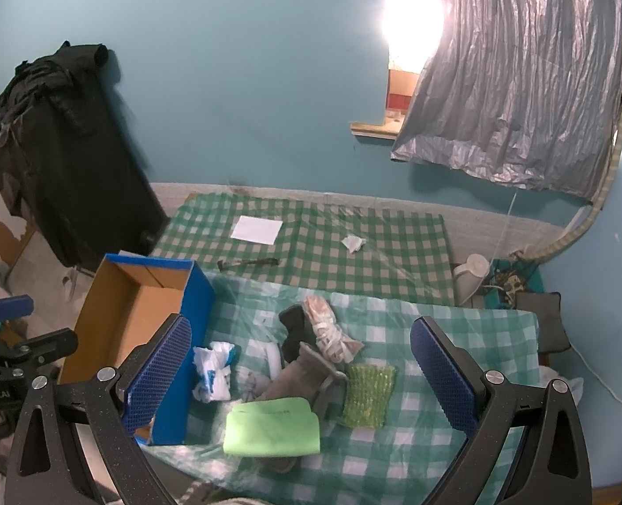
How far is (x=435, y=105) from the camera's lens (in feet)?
2.141

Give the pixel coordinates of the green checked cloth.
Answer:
[443,463]

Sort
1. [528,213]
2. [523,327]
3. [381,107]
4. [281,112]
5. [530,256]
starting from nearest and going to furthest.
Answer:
[523,327] → [381,107] → [281,112] → [528,213] → [530,256]

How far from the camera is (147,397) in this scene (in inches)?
2.62

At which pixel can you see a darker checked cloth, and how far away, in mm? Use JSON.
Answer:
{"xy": [311, 239], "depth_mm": 1007}

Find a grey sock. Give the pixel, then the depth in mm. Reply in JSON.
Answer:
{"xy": [297, 374], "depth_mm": 364}

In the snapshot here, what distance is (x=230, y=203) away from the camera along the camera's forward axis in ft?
3.779

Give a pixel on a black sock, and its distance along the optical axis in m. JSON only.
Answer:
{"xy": [294, 330], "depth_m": 0.428}

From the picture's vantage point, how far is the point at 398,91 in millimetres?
769

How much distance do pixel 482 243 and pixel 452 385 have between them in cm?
130.6

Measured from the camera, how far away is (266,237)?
3.425ft

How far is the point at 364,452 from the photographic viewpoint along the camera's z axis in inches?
13.16

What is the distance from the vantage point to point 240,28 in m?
0.587

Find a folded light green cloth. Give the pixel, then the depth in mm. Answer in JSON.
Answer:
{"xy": [272, 426], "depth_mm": 335}

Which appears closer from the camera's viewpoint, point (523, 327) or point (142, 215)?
point (523, 327)

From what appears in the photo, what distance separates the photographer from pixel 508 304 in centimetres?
107.8

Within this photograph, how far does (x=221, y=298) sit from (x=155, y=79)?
86.9cm

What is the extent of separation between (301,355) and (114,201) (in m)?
1.150

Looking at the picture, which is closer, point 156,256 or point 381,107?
point 381,107

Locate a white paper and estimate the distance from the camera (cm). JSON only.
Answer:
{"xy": [257, 229], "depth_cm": 106.7}

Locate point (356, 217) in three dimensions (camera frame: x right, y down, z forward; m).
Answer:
(0.181, -0.140, 1.066)

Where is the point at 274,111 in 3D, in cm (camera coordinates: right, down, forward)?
(-12.0, -47.6, 82.5)

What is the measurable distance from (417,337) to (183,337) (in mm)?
97
